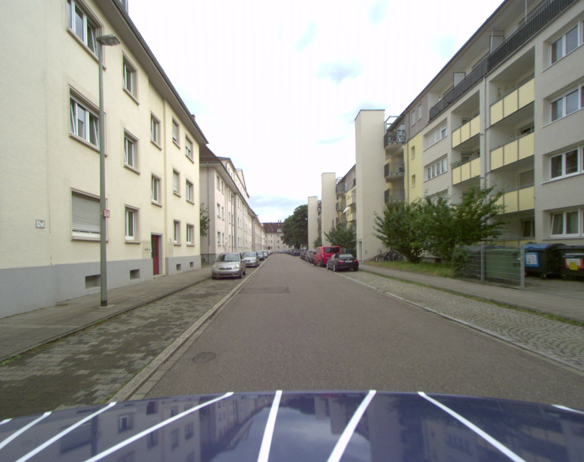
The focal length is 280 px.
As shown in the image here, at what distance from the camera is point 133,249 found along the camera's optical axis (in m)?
11.4

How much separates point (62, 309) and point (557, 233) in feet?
67.8

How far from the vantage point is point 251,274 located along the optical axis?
18.6m

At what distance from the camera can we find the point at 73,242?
26.1 ft

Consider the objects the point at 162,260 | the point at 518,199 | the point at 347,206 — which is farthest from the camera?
the point at 347,206

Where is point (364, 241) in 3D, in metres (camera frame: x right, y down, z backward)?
(7.64, 1.16, -29.96)

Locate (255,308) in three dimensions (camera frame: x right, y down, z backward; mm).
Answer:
(-1065, 2246, -7865)

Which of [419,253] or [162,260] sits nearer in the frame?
[162,260]

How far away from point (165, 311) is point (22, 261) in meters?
3.41

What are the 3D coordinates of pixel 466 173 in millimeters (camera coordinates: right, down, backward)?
(12116, -3894, -20228)

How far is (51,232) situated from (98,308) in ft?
7.91

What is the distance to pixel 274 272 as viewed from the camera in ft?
65.4

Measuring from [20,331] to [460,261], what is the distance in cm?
1480

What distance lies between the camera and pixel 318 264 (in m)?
27.4

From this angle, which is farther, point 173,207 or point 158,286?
point 173,207

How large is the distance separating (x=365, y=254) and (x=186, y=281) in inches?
820

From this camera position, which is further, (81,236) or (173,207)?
(173,207)

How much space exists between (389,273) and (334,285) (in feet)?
20.5

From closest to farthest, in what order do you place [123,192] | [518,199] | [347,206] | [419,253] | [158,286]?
[123,192] < [158,286] < [518,199] < [419,253] < [347,206]

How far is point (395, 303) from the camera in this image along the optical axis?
8869 mm

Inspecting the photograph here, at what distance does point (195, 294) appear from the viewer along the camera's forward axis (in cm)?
1037

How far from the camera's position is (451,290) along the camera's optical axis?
1077 cm

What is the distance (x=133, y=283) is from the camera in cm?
1123
